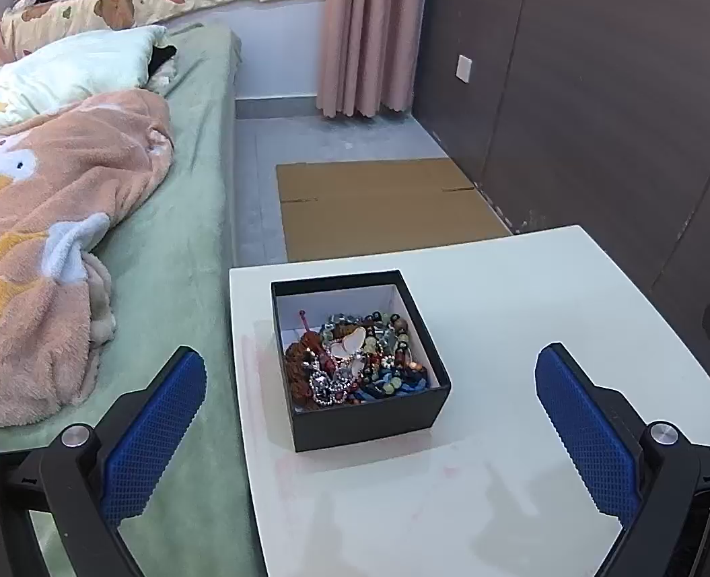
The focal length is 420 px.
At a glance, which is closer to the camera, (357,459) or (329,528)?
(329,528)

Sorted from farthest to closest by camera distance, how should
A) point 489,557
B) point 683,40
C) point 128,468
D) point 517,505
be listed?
1. point 683,40
2. point 517,505
3. point 489,557
4. point 128,468

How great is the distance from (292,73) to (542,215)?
1233mm

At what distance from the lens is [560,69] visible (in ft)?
2.86

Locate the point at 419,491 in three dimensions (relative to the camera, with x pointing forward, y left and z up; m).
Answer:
(0.265, -0.044, -0.145)

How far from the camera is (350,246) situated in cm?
115.0

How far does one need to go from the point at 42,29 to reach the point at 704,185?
2.29 metres

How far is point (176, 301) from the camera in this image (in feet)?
1.23

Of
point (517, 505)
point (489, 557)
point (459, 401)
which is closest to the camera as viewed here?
point (489, 557)

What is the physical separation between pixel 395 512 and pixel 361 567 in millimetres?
47

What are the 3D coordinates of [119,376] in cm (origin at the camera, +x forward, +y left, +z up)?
(30.5, 19.8, -8.0)

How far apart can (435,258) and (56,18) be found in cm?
187.1

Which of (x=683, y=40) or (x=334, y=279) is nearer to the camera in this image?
(x=334, y=279)

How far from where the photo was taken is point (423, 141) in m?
1.67

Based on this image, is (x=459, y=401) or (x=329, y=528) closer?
(x=329, y=528)

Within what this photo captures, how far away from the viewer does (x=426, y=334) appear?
295 mm

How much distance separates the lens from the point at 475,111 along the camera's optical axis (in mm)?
1327

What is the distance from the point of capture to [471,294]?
1.337 feet

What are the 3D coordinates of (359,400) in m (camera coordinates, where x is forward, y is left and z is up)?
(0.291, -0.003, -0.081)

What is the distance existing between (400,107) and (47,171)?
5.367 feet

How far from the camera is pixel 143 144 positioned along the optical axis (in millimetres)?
528

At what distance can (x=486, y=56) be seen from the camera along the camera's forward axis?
1.18 m

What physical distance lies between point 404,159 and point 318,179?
373 millimetres
